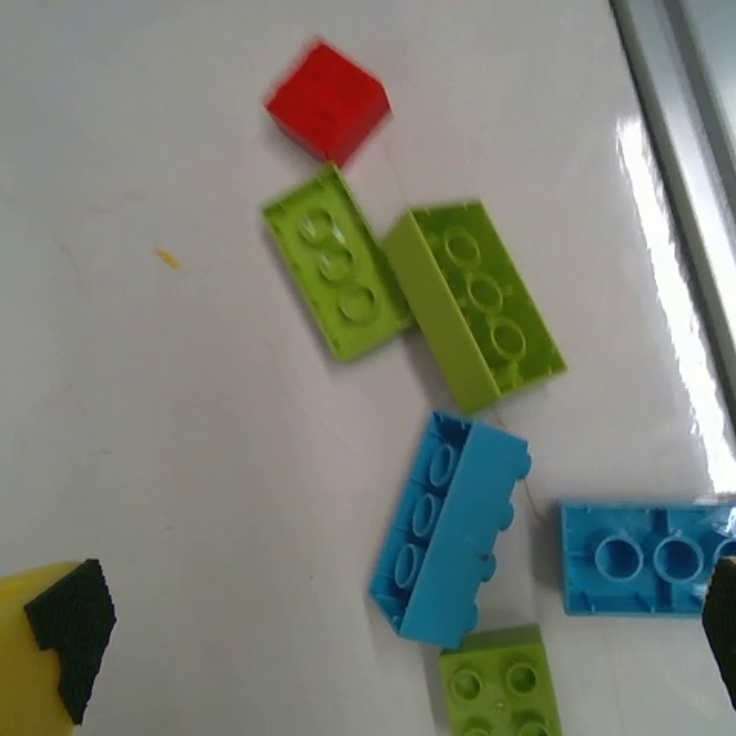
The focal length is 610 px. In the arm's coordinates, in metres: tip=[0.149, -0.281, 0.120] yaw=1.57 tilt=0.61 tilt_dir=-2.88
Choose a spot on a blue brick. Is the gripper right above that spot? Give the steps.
Blue brick: at (450, 526)
Going straight down, the gripper lands at: (454, 529)
Gap right in the picture ≈ -0.001 m
Gap up in the picture ≈ 0.001 m
Picture right, in the arm's axes = (cos(yaw), sin(yaw)) = (cos(1.57), sin(1.57)) = (0.001, 1.000)
Picture up, in the arm's axes = (-sin(yaw), cos(yaw)) = (-1.000, 0.001)
Move = gap right · picture right + gap up · picture up = -0.001 · (0.001, 1.000) + 0.001 · (-1.000, 0.001) = (-0.001, -0.001) m
Target = tip + move = (0.149, -0.281) + (-0.001, -0.001) = (0.148, -0.282) m
Length of the move = √((-0.001)² + (-0.001)²) = 0.001 m
Lined up (within 0.02 m)? 0.001 < 0.02, so yes
